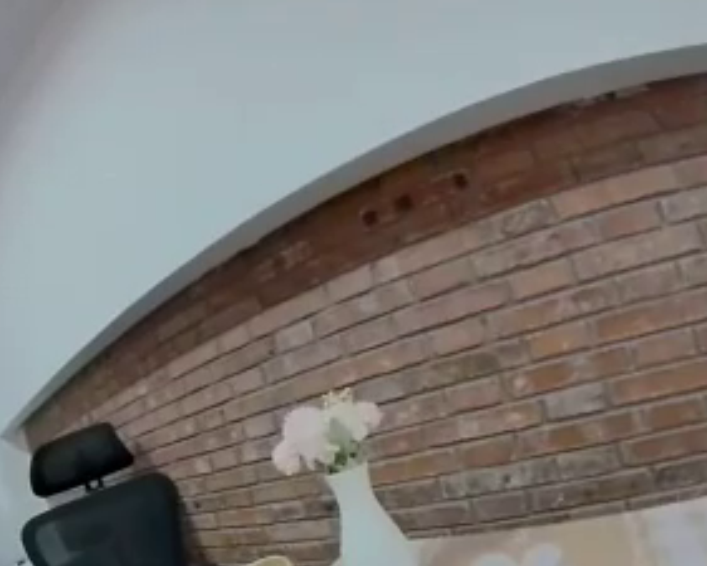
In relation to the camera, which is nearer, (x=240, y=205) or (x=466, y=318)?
(x=466, y=318)

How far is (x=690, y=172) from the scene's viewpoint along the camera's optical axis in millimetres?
573

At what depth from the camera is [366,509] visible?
42.6cm

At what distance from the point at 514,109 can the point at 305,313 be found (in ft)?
1.959

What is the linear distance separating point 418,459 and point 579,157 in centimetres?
68.6

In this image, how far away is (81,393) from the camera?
1418 mm

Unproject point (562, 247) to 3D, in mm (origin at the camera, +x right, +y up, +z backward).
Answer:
(377, 83, -665)

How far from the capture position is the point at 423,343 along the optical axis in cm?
76.6

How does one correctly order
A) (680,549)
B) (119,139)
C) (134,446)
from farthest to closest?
(134,446) > (119,139) > (680,549)

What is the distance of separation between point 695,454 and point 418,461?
56.4 cm

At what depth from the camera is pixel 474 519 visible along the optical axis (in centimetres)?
65.9

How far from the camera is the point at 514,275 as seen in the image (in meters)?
0.700

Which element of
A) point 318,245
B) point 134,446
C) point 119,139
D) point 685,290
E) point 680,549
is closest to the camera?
point 680,549

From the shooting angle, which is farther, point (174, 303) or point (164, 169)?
point (174, 303)

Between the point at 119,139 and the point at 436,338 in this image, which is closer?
the point at 436,338

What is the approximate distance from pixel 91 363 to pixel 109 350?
0.158 meters

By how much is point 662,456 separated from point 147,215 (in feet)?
4.201

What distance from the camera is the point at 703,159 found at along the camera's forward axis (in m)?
0.564

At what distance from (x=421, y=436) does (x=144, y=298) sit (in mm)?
805

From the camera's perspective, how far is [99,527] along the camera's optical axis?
0.958m

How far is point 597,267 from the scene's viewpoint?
0.631 meters

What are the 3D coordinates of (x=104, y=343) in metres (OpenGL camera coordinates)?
(-0.833, -0.150, -1.181)

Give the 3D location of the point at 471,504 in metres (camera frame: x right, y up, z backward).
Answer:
(0.246, -0.448, -0.668)
